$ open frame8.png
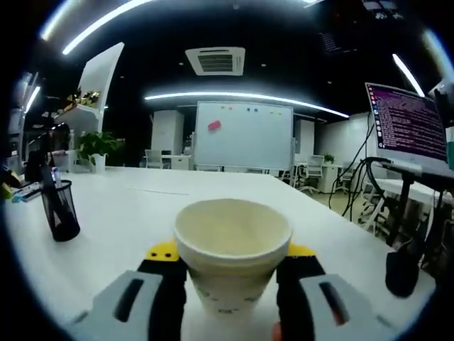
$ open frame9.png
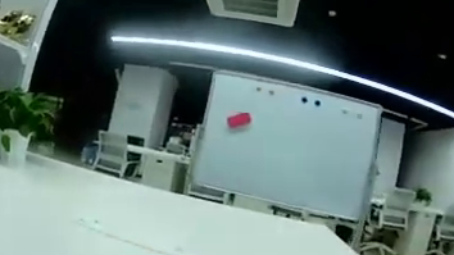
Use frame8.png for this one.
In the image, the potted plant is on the right.
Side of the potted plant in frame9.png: left.
